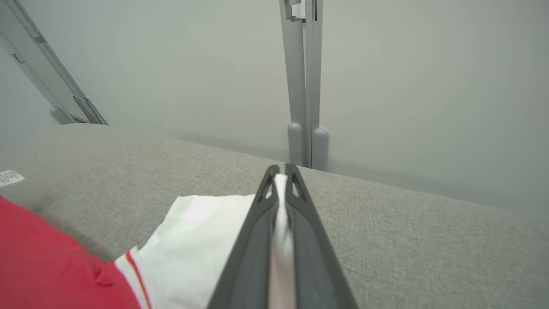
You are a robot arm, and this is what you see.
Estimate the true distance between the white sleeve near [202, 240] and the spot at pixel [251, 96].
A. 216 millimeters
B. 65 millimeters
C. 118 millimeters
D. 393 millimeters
D
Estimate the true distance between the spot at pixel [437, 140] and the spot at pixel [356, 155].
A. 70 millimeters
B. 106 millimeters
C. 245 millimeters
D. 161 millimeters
D
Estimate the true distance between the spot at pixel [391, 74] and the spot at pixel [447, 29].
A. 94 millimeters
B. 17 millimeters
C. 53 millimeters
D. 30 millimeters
A
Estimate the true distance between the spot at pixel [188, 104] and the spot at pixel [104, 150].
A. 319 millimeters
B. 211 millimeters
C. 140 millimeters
A
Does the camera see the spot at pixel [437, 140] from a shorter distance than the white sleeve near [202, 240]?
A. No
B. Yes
A
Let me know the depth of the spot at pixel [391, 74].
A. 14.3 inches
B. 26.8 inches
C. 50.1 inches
A
